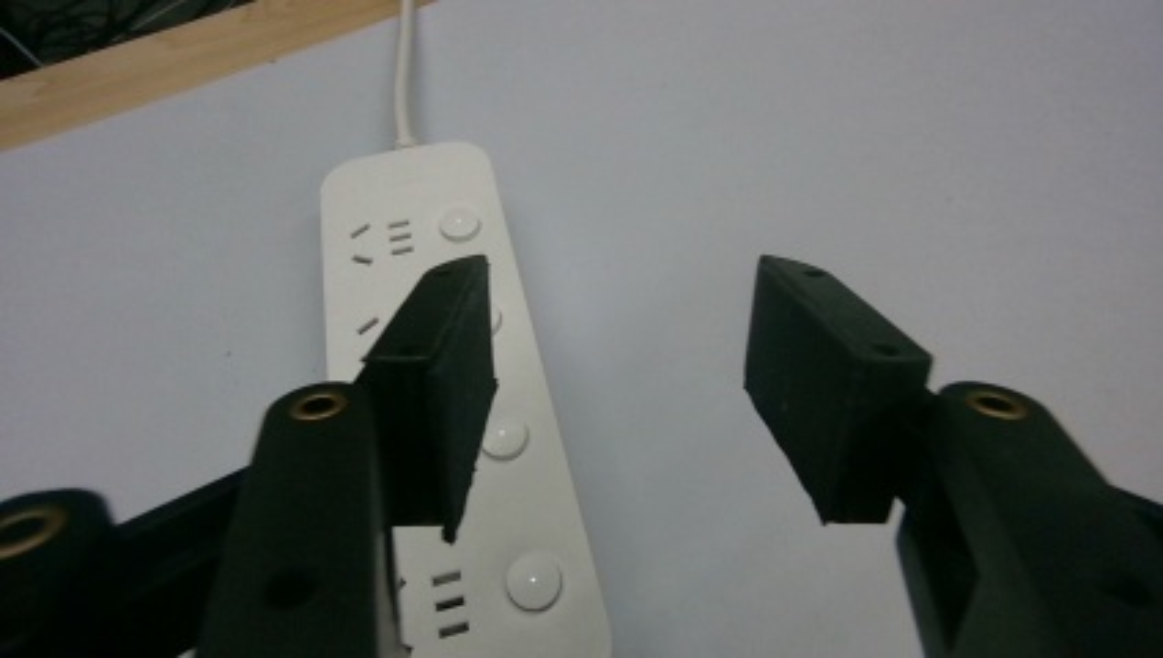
Which 3D move takes the white power strip at (x=497, y=593) to the round white switch button at (x=536, y=571), stated as camera left/right, up/down and forward/back distances? Give it in cm. Positive means left and down and forward. Format: JSON
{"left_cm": -1.0, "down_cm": -0.5, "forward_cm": 0.1}

Would a 3 cm gap between the fingers be wide enough for the round white switch button? Format: JSON
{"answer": true}

